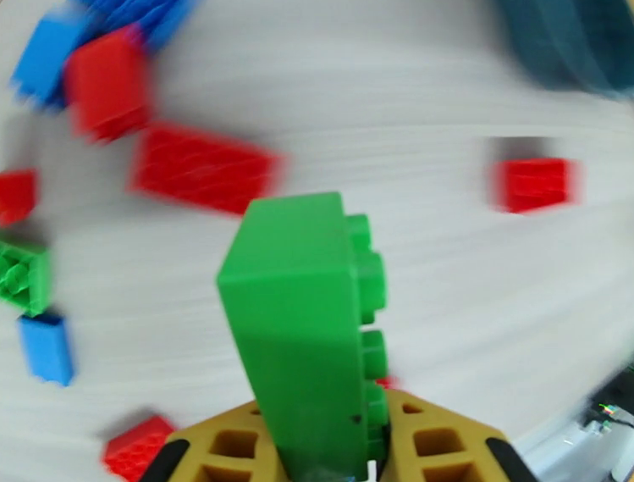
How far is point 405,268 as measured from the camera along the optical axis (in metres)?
0.199

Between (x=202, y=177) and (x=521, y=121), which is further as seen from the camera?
(x=521, y=121)

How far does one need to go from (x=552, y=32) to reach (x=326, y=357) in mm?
190

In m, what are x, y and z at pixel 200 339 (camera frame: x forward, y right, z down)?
(0.176, -0.062, 0.052)

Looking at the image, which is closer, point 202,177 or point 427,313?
point 202,177

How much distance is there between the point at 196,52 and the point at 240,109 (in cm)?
3.9

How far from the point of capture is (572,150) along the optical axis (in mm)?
223

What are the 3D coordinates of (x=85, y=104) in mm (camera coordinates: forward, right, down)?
(112, -95, -55)

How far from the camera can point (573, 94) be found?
0.215 meters

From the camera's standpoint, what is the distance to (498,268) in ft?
0.716

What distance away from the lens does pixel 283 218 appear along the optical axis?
6.4cm

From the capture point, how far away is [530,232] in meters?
0.222

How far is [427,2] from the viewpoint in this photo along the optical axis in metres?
0.171

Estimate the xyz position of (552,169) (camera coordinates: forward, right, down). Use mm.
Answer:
(189, 153, -46)

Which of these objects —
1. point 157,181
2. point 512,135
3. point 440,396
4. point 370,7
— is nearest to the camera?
point 157,181

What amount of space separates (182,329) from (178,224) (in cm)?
5.5

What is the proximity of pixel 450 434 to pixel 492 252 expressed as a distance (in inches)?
6.94

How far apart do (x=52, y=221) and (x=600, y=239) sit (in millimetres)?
422

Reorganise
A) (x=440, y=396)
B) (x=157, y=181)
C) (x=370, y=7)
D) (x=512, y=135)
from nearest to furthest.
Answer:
(x=157, y=181)
(x=370, y=7)
(x=512, y=135)
(x=440, y=396)

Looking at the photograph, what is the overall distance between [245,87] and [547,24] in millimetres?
164

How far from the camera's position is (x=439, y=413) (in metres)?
0.072

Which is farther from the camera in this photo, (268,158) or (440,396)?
(440,396)

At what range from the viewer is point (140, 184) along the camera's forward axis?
136 mm
